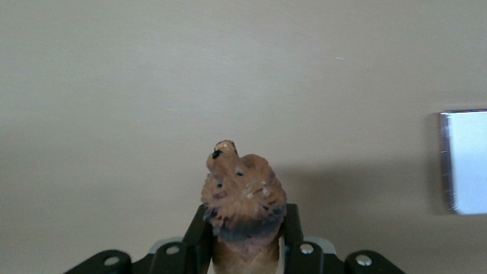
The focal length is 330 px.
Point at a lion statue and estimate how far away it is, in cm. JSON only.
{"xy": [244, 202], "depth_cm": 12.2}
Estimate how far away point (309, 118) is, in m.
0.290
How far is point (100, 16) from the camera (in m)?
0.299
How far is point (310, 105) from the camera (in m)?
0.291
